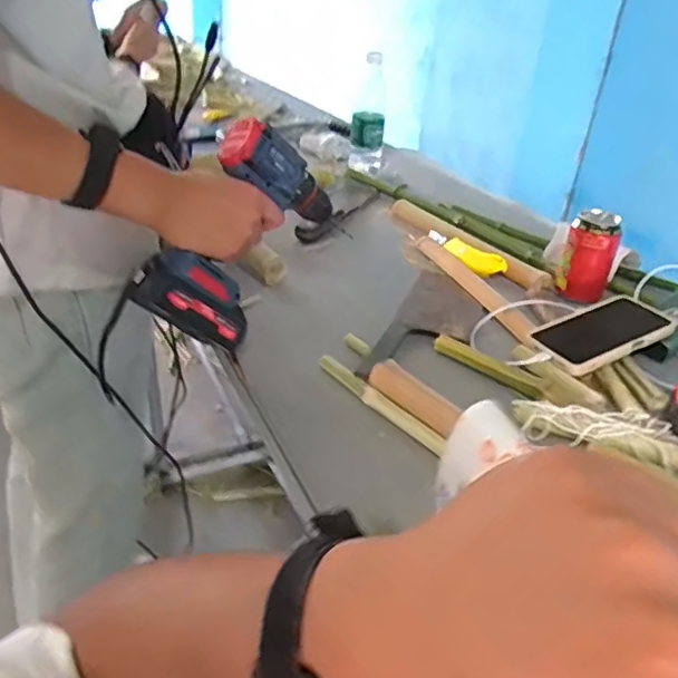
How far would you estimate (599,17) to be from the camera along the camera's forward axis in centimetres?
147.9

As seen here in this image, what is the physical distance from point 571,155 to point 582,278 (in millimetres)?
935

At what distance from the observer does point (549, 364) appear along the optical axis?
2.273 feet

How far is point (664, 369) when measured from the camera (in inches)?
30.07

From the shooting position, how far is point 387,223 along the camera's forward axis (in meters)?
1.080

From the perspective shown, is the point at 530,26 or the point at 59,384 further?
the point at 530,26

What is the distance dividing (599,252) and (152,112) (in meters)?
0.580

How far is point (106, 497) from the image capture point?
0.844 metres

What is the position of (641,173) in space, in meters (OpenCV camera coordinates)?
(0.727, -0.397, 1.528)

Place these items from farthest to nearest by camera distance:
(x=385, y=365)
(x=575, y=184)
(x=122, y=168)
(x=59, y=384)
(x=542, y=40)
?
(x=575, y=184), (x=542, y=40), (x=59, y=384), (x=385, y=365), (x=122, y=168)

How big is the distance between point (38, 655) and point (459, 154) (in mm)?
1732

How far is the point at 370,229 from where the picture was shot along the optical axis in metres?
1.059

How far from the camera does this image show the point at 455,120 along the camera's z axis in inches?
72.76

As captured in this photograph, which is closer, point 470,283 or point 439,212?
point 470,283

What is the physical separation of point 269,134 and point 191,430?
1.405 meters

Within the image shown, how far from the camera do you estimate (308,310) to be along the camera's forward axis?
0.864 meters

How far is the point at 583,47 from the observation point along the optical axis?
1.521 meters

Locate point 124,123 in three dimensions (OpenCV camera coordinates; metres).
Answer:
(-0.234, -0.235, 0.694)

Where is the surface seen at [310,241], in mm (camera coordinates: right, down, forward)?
(-44, -149, 976)

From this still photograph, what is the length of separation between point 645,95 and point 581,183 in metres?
0.254

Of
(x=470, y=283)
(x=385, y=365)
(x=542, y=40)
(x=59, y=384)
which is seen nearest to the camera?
(x=385, y=365)

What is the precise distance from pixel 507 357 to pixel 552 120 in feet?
3.739

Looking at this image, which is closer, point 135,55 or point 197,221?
point 197,221
